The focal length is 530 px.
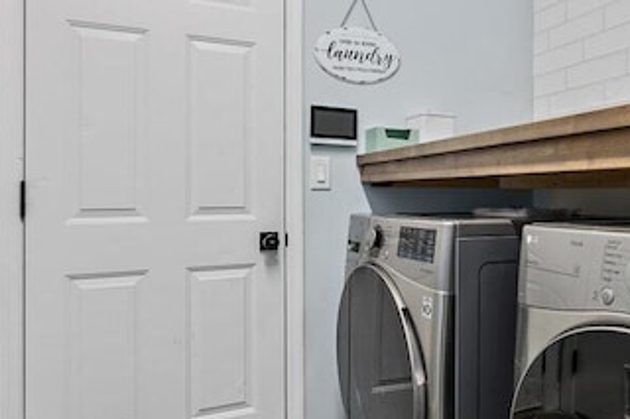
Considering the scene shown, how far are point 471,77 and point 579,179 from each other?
81 cm

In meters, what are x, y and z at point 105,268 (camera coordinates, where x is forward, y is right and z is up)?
(1.72, -0.62, -0.18)

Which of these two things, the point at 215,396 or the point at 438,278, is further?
the point at 215,396

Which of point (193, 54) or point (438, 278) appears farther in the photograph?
point (193, 54)

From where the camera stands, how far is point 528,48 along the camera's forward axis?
221 cm

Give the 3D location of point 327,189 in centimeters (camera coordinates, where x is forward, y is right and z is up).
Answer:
(191, 6, 7)

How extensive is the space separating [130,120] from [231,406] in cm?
99

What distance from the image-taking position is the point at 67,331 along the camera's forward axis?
1.69 metres

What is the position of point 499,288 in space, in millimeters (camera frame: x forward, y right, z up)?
(1122, 413, -174)

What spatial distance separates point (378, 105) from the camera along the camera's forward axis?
77.6 inches

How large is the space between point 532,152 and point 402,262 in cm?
41

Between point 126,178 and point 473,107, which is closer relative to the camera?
point 126,178

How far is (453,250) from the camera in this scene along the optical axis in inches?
43.1

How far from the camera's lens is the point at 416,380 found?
1141 mm

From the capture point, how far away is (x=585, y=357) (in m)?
0.76

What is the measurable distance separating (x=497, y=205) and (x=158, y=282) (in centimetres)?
133

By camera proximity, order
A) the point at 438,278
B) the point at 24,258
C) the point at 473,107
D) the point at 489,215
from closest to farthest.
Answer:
the point at 438,278 < the point at 489,215 < the point at 24,258 < the point at 473,107

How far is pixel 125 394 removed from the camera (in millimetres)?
1727

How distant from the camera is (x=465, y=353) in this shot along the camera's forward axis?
1.09 m

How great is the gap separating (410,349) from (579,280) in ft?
1.60

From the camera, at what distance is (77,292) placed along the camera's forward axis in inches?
66.8

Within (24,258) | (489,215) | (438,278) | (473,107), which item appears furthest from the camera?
(473,107)

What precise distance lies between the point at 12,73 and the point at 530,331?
1.54 metres
